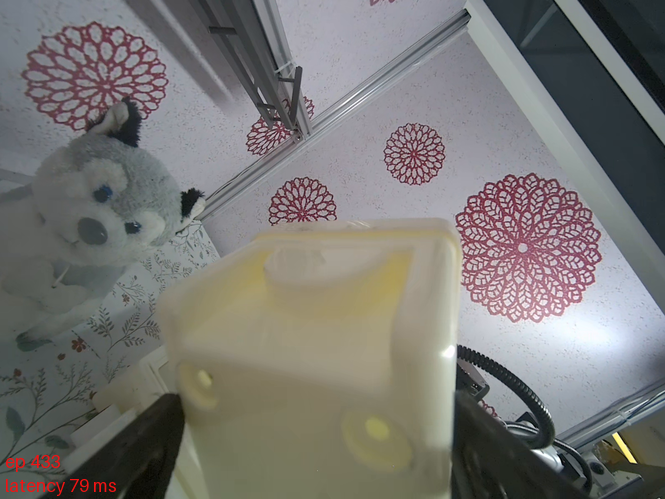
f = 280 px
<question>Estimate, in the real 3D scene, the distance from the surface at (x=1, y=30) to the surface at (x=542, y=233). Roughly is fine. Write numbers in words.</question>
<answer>forty-two inches</answer>
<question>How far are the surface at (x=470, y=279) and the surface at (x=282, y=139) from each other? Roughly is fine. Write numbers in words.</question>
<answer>twenty-six inches</answer>
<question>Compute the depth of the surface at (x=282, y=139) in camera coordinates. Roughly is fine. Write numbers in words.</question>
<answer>thirty-two inches</answer>
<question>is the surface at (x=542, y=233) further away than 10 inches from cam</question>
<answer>yep</answer>
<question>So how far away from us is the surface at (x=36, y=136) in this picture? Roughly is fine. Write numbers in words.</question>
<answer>fifteen inches</answer>
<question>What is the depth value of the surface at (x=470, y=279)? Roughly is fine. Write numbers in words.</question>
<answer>thirty-two inches</answer>
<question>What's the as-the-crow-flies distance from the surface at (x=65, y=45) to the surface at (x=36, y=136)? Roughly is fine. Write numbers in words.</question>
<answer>six inches</answer>
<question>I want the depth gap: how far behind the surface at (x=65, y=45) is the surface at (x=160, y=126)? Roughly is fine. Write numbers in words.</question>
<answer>seven inches</answer>
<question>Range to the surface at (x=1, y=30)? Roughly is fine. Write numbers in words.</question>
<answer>eleven inches</answer>
